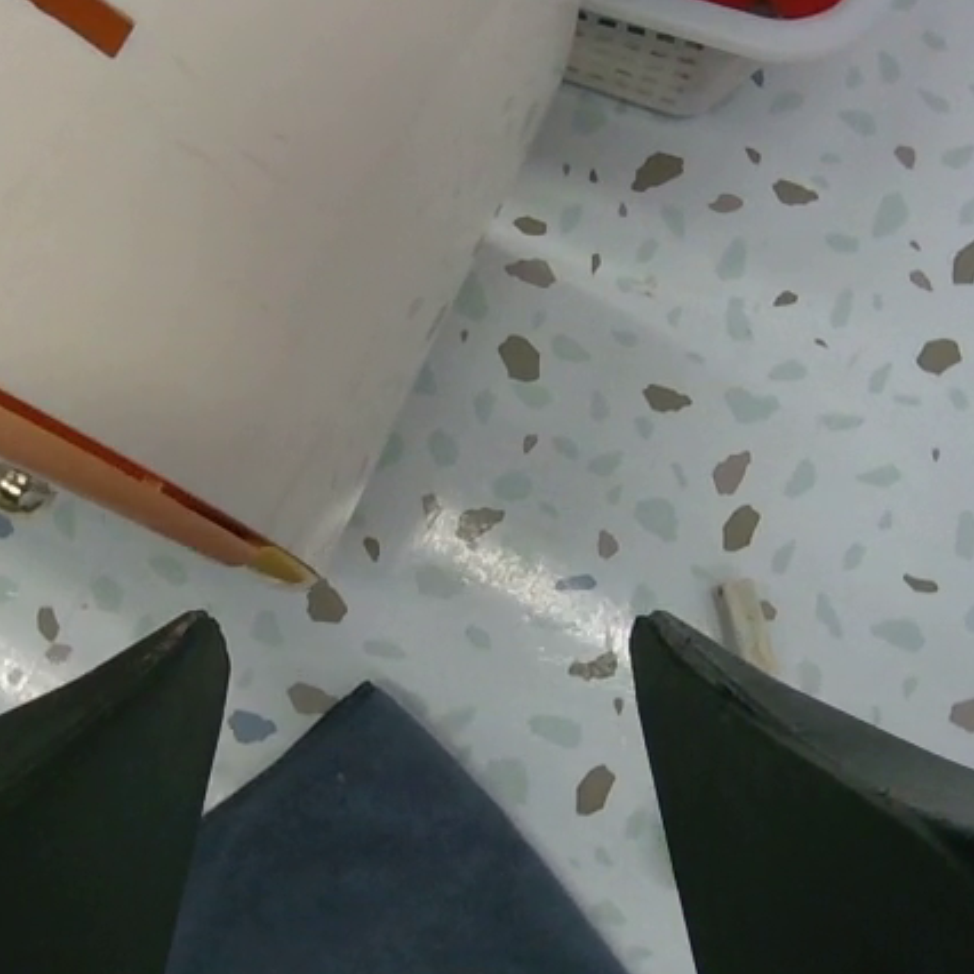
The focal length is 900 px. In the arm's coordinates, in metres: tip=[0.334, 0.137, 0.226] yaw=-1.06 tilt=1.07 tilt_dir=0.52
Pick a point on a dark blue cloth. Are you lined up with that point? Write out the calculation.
Dark blue cloth: at (373, 915)
Going straight down, the gripper lands at: (438, 671)
Gap right in the picture ≈ -0.024 m
Gap up in the picture ≈ -0.090 m
Picture right, in the arm's axes = (cos(yaw), sin(yaw)) = (cos(-1.06), sin(-1.06)) = (0.489, -0.872)
Picture up, in the arm's axes = (-sin(yaw), cos(yaw)) = (0.872, 0.489)
Move = gap right × picture right + gap up × picture up = -0.024 × (0.489, -0.872) + (-0.090) × (0.872, 0.489) = (-0.090, -0.023) m
Target = tip + move = (0.334, 0.137) + (-0.090, -0.023) = (0.244, 0.114) m
Length of the move = √((-0.090)² + (-0.023)²) = 0.093 m
Lined up (within 0.02 m)? 0.093 ≥ 0.02, so no
